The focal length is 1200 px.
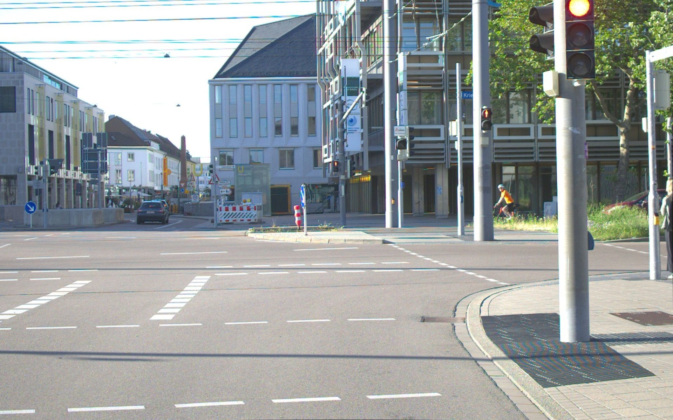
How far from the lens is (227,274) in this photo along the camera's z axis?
67.3ft

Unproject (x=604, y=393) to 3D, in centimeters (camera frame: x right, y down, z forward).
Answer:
(195, 135, 868)

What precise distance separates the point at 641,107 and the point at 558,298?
159ft

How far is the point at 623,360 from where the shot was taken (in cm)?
1032

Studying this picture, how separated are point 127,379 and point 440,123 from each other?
187ft

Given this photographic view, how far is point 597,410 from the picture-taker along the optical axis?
26.8 ft

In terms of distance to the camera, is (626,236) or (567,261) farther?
(626,236)

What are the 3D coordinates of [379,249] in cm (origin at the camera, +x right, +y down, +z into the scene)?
(100, 96, 2677)

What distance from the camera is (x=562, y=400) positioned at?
860 centimetres

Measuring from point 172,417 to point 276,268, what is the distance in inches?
548

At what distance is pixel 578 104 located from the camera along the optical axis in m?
68.0

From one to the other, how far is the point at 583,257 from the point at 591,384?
51.2 ft

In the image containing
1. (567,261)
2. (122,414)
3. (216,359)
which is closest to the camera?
(122,414)

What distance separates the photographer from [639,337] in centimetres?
1169

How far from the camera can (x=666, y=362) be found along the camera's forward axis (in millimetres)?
10077

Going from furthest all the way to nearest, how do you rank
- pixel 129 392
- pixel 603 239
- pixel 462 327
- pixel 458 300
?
pixel 603 239
pixel 458 300
pixel 462 327
pixel 129 392

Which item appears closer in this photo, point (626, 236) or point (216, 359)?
point (216, 359)

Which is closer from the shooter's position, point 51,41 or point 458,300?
point 458,300

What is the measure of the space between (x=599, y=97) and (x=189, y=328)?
57.9 m

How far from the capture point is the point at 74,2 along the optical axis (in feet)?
110

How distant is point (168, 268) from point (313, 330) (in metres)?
10.1

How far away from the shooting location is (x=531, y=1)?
56964mm

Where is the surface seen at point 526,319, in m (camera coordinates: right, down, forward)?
(2.17, 1.28, 13.52)
